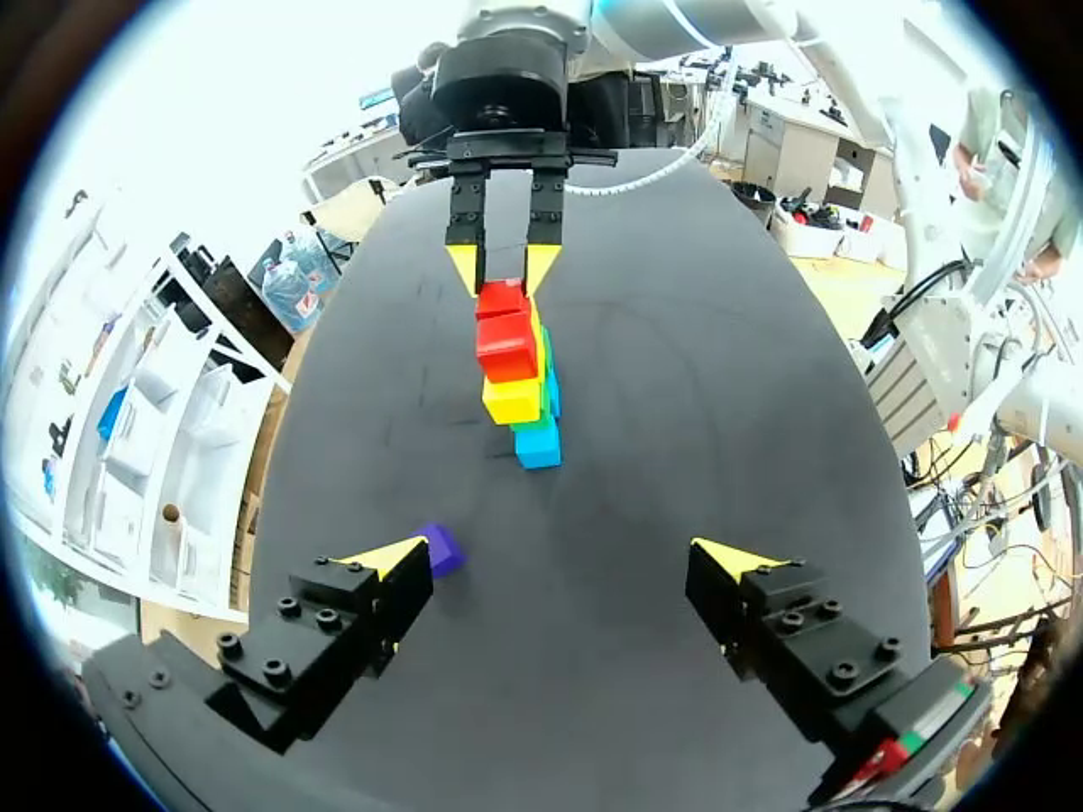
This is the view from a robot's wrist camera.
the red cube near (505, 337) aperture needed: 3.5 centimeters.
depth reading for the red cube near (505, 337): 20.1 centimeters.
